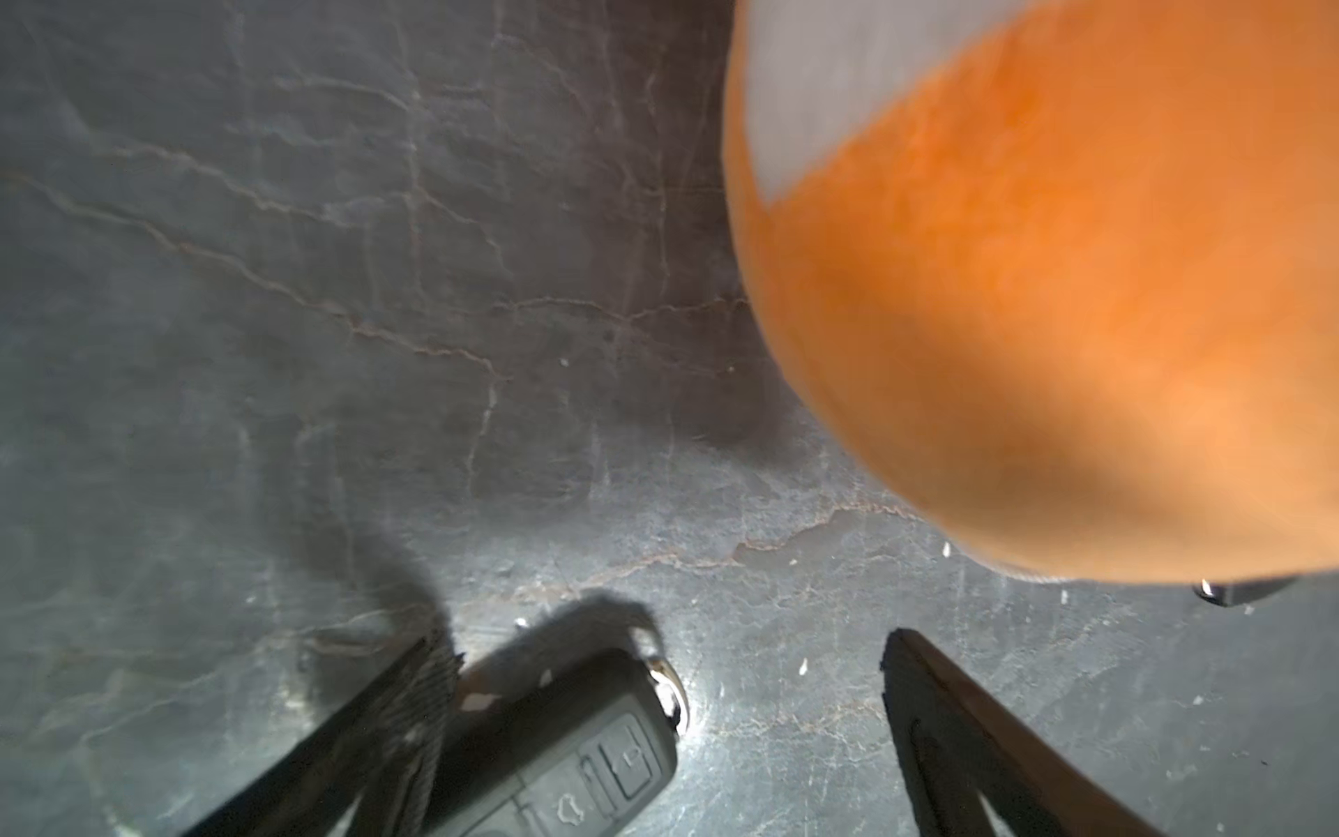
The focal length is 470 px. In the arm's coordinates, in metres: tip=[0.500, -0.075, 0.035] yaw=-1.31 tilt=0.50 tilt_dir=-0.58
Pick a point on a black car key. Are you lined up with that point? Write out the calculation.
Black car key: pixel (569, 762)
Going straight down, the gripper lands at: (644, 624)
Offset right in the picture ≈ -0.020 m
Offset up in the picture ≈ -0.013 m
Picture right, in the arm's axes = (cos(yaw), sin(yaw)) = (cos(-1.31), sin(-1.31)) = (0.258, -0.966)
Picture up, in the arm's axes = (-sin(yaw), cos(yaw)) = (0.966, 0.258)
Move = offset right × picture right + offset up × picture up = -0.020 × (0.258, -0.966) + (-0.013) × (0.966, 0.258) = (-0.018, 0.016) m
Target = tip + move = (0.500, -0.075) + (-0.018, 0.016) = (0.482, -0.059) m
Length of the move = √((-0.018)² + 0.016²) = 0.024 m
Lined up (within 0.02 m)? 0.024 ≥ 0.02, so no
